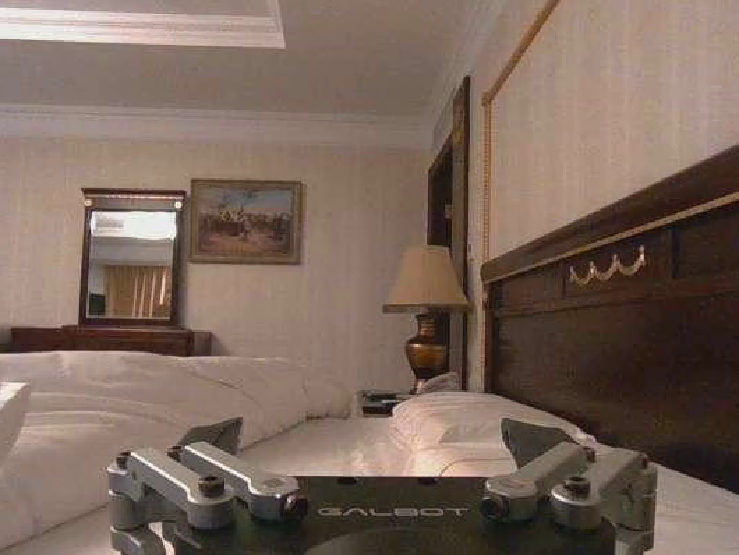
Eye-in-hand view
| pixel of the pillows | <480, 419> |
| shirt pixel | no shirt in this image |
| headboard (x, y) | <661, 328> |
